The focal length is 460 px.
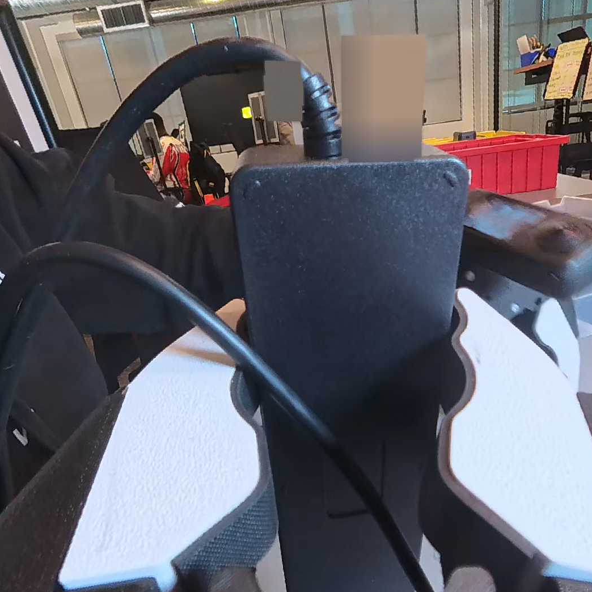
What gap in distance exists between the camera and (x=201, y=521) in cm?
6.7

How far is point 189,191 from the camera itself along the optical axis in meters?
4.67

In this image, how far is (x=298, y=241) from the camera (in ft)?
0.31

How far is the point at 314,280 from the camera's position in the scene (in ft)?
0.32

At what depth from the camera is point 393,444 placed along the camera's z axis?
11.6cm

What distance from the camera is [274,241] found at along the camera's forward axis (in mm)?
94

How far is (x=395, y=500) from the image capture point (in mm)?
124

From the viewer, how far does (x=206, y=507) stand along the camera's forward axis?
6.9cm
